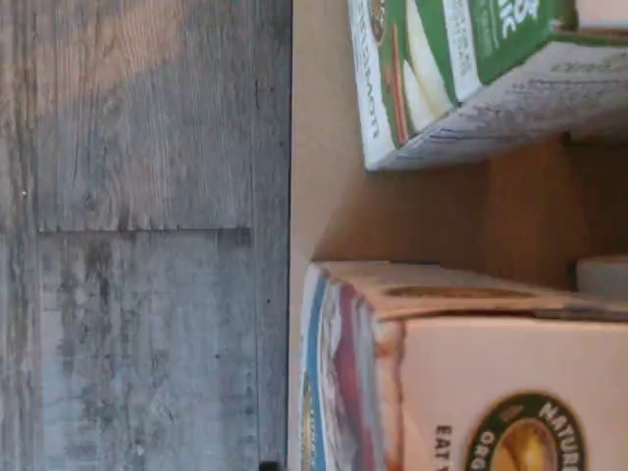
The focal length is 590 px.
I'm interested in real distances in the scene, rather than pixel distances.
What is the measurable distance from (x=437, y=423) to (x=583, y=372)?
2.6 cm

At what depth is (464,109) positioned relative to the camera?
150 mm

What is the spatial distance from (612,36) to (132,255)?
0.32 meters

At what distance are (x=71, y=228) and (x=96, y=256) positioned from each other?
2.4 centimetres

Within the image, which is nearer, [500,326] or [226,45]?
[500,326]

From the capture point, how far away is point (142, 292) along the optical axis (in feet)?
1.22

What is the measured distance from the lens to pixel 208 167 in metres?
0.38

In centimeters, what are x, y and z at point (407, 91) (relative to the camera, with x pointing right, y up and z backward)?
(2.7, 4.9, -18.8)

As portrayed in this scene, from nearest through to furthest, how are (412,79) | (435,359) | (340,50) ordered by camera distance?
(435,359) → (412,79) → (340,50)

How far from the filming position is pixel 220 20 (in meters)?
0.38

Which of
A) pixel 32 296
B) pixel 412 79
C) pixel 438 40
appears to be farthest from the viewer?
pixel 32 296

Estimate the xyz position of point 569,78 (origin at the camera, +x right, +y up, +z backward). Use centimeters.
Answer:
(5.0, 3.4, -12.0)

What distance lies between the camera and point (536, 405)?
0.328 ft

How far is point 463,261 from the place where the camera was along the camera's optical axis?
30.0cm

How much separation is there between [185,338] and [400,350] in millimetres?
296

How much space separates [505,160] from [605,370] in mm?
216

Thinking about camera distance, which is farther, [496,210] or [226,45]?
[226,45]

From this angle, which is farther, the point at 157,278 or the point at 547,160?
the point at 157,278

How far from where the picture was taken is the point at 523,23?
105 mm

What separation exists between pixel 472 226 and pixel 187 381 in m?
0.20

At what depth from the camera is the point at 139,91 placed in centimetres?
37.3

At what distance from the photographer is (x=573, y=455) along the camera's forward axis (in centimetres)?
10.2

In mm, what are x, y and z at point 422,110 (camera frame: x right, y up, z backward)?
(30, 40, -176)
